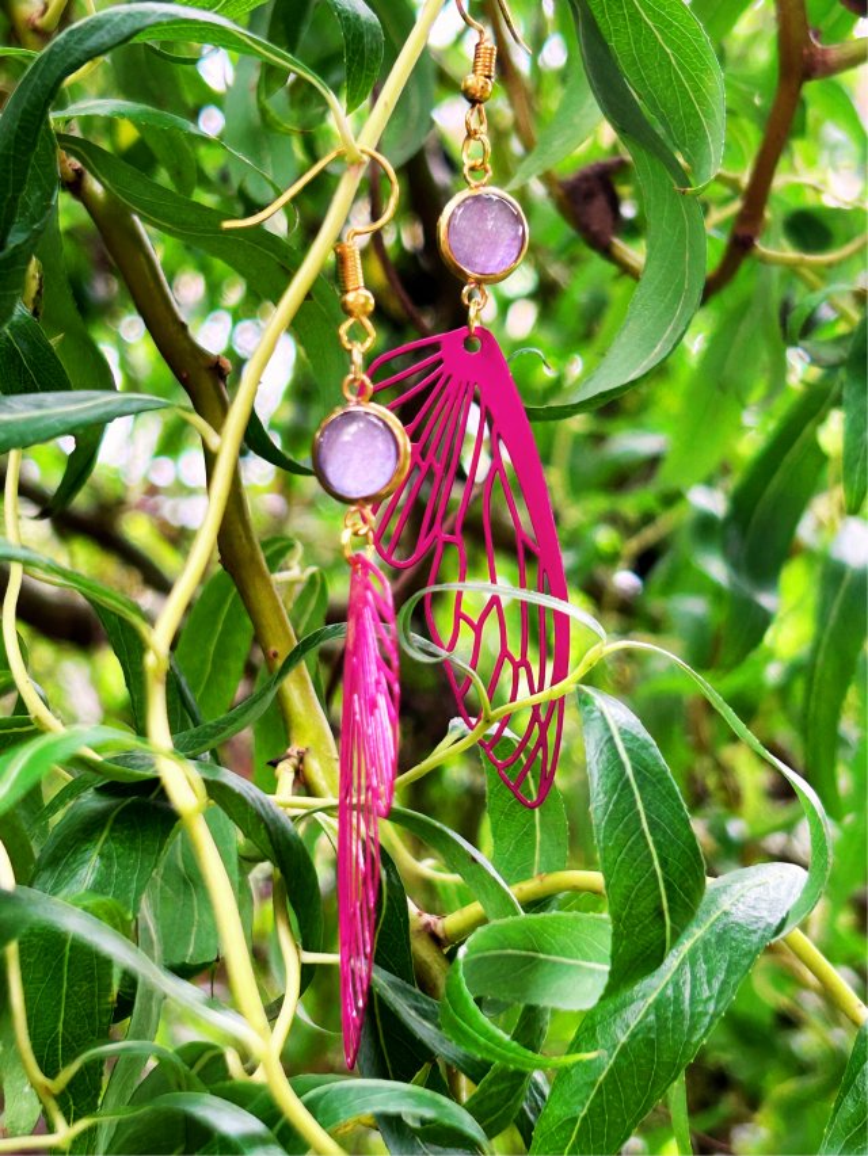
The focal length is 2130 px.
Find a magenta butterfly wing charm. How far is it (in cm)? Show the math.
Position in the image: (362, 782)
Endpoints: (350, 1067), (370, 563)
Apparent span = √((370 - 350)² + (1067 - 563)²) = 504 px
True span ≈ 6.0 cm
Depth = focal length · true span / apparent span = 2130 · 6.0 / 504 = 25.4 cm
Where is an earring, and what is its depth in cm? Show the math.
Position in the image: (368, 651)
Endpoints: (347, 1064), (375, 156)
Apparent span = √((375 - 347)² + (1064 - 156)²) = 908 px
True span ≈ 10.8 cm
Depth = focal length · true span / apparent span = 2130 · 10.8 / 908 = 25.3 cm
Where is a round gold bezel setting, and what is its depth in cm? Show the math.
Position in the image: (398, 442)
Endpoints: (354, 504), (375, 401)
Apparent span = √((375 - 354)² + (504 - 401)²) = 105 px
True span ≈ 1.2 cm
Depth = focal length · true span / apparent span = 2130 · 1.2 / 105 = 24.3 cm
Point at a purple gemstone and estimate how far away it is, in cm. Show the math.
Position in the image: (357, 454)
Endpoints: (351, 500), (362, 407)
Apparent span = √((362 - 351)² + (500 - 407)²) = 94 px
True span ≈ 1.1 cm
Depth = focal length · true span / apparent span = 2130 · 1.1 / 94 = 24.9 cm
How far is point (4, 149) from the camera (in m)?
0.237
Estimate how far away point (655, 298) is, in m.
0.297
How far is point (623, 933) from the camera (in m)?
0.241
